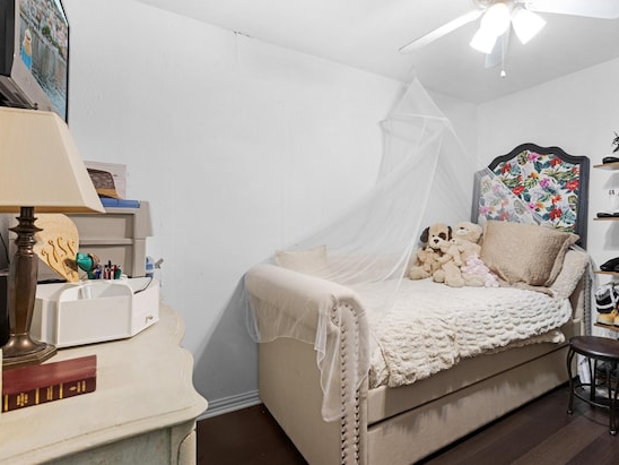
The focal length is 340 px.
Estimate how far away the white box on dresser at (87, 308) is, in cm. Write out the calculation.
Edges: (32, 318), (159, 308)
True size ~ 35.0 cm
Size in the image = sqrt((159 - 32)**2 + (318 - 308)**2) = 127 px
Distance = focal length * true size / size in the image = 340 * 35.0 / 127 = 93.7 cm
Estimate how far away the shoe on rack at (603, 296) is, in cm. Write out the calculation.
Edges: (604, 283), (604, 312)
True size ~ 20.6 cm
Size in the image = 312 - 283 = 29 px
Distance = focal length * true size / size in the image = 340 * 20.6 / 29 = 241.5 cm
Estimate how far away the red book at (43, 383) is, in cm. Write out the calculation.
Edges: (2, 391), (96, 375)
True size ~ 18.4 cm
Size in the image = sqrt((96 - 2)**2 + (391 - 375)**2) = 95 px
Distance = focal length * true size / size in the image = 340 * 18.4 / 95 = 65.9 cm
